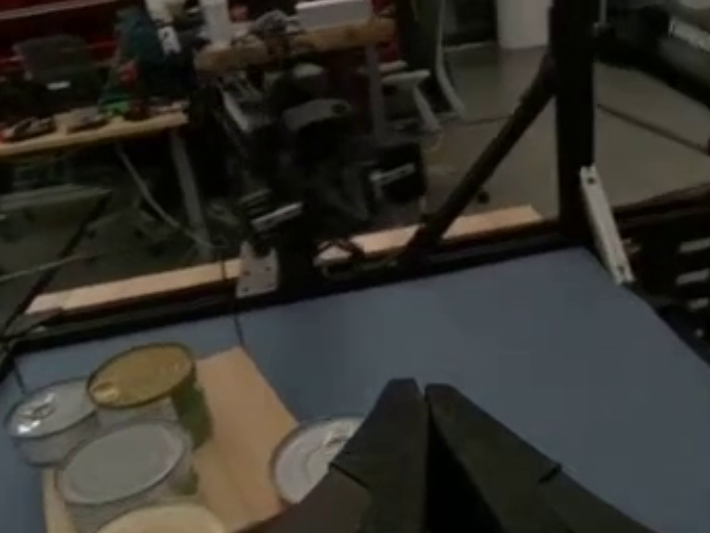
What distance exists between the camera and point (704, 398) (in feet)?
1.83

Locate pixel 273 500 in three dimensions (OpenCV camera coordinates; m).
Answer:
(-0.057, 0.166, 0.469)

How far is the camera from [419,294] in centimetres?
81.6

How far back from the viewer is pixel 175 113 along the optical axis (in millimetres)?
2841

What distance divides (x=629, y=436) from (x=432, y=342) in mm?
236

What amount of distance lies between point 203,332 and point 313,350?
162mm

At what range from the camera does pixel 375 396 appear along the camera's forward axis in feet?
2.10

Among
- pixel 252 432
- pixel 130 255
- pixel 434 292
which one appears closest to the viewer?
pixel 252 432

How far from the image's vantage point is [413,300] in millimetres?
807

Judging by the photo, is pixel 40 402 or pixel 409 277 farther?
pixel 409 277

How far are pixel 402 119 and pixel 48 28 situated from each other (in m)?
1.98

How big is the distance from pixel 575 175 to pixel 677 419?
377 millimetres

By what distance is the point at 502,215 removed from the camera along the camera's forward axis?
98.8cm

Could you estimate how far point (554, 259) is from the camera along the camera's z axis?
846mm

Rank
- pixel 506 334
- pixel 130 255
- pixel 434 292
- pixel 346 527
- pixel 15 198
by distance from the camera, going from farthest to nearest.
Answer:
pixel 15 198 → pixel 130 255 → pixel 434 292 → pixel 506 334 → pixel 346 527

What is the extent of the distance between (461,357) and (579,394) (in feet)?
0.43

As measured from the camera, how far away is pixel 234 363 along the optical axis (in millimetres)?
650

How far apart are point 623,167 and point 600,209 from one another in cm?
322.3

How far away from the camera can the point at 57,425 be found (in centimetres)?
55.1

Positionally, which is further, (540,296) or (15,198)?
(15,198)

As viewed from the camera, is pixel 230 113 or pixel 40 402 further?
pixel 230 113

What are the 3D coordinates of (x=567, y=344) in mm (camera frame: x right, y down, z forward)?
(213, 79, 669)

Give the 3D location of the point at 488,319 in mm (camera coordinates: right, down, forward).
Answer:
(147, 59, 737)
